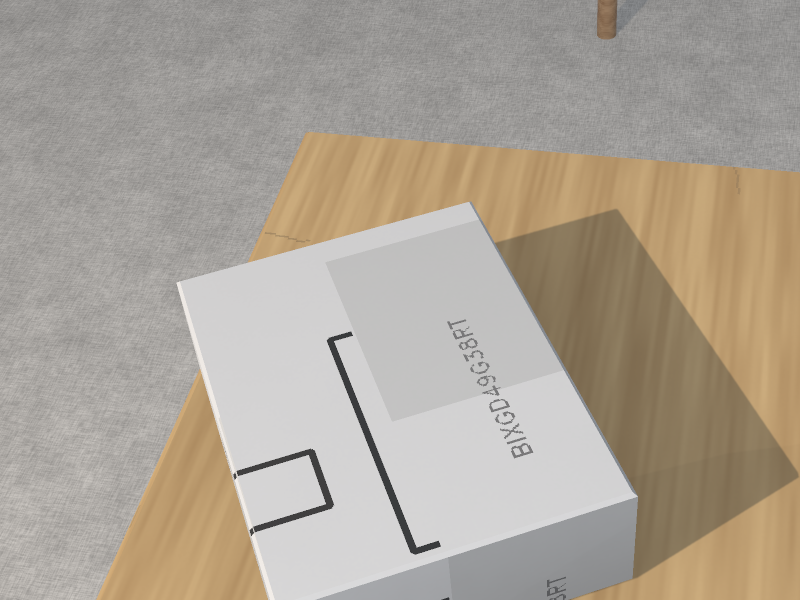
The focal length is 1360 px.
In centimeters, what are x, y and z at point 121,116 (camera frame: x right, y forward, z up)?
(-39.4, 192.4, 26.0)

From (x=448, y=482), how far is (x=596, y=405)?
60 mm

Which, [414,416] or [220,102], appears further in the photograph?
[220,102]

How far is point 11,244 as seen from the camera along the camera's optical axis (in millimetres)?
1747

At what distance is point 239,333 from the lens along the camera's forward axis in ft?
0.946

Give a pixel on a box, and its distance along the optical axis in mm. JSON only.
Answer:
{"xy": [406, 423], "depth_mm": 267}

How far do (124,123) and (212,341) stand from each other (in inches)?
66.18

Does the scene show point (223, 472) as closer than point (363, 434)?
No

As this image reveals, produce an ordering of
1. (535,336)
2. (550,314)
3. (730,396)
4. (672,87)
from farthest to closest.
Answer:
(672,87)
(550,314)
(730,396)
(535,336)

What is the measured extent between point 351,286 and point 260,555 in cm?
7.0

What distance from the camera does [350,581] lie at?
0.794 ft

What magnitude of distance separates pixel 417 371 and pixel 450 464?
0.025 metres

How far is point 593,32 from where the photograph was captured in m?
1.975

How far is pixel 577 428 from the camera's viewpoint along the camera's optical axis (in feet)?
0.861

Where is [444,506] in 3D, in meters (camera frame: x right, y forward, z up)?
(0.008, 0.252, -0.038)

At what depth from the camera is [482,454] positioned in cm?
26.0

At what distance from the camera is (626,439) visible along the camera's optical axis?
296 millimetres

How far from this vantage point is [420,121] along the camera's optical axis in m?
1.859
